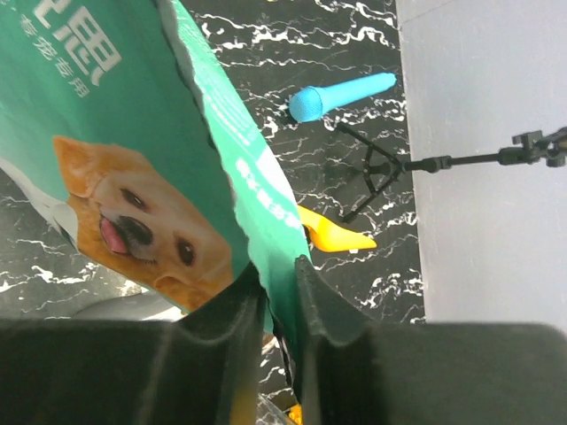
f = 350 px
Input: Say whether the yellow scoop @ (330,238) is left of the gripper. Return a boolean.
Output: False
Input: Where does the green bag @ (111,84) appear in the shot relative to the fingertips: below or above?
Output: In the shot, the green bag @ (111,84) is above the fingertips.
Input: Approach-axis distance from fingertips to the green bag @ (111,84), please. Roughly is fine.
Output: Looking down the gripper's axis, the fingertips are behind the green bag @ (111,84) by 35 mm.
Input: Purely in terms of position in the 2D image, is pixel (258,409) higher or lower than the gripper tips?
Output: In the 2D image, pixel (258,409) appears lower than the gripper tips.
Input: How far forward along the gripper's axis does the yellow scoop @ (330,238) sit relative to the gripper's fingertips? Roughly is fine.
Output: The remaining forward travel before the fingers are even with the yellow scoop @ (330,238) is 224 mm.
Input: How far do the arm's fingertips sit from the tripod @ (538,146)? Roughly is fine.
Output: Right now, the tripod @ (538,146) is 387 mm from the gripper tips.
